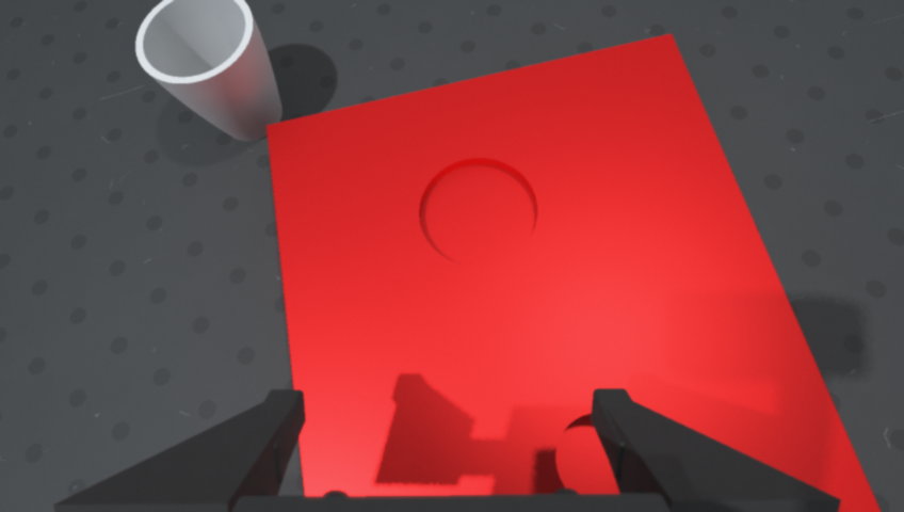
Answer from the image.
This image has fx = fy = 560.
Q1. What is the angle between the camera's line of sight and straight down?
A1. ~21°

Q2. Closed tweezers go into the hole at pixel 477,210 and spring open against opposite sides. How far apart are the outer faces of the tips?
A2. ~1.8 inches

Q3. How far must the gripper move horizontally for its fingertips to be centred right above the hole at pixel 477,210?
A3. ~3.0 inches

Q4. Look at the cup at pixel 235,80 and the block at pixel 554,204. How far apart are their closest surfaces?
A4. ~0.4 inches

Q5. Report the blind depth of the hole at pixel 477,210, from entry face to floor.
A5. ~0.2 inches

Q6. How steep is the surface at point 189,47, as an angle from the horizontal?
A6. ~82°

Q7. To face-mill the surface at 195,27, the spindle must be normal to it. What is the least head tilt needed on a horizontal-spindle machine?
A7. ~7°

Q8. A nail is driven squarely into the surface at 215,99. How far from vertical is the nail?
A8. ~83°

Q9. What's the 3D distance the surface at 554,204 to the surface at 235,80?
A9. ~5.1 inches

